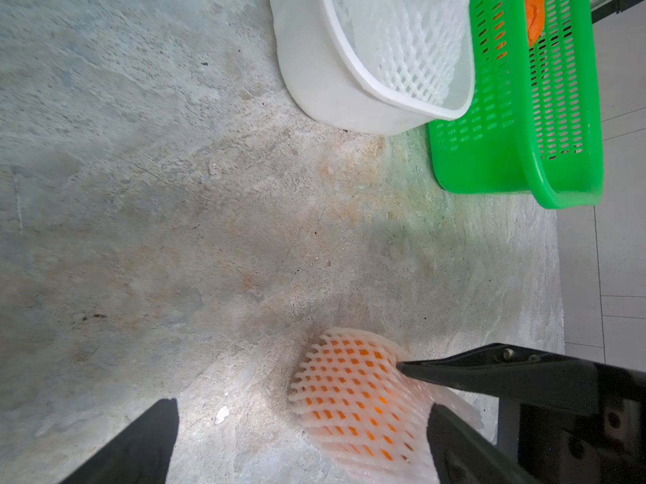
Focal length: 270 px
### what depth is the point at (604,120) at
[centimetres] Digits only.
59.9

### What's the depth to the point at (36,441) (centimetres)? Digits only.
10.0

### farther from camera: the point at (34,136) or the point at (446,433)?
point at (34,136)

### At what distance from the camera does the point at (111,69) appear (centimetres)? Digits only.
12.9

